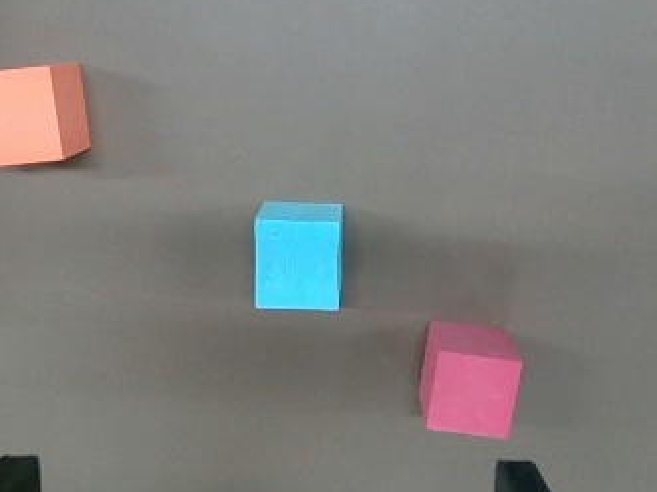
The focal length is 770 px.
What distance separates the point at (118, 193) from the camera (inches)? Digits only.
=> 22.3
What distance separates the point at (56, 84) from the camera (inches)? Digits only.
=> 19.6
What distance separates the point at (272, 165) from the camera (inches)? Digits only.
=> 22.0
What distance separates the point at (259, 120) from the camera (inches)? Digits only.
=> 21.7
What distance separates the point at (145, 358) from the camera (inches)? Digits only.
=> 23.7
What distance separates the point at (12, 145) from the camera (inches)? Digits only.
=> 19.6
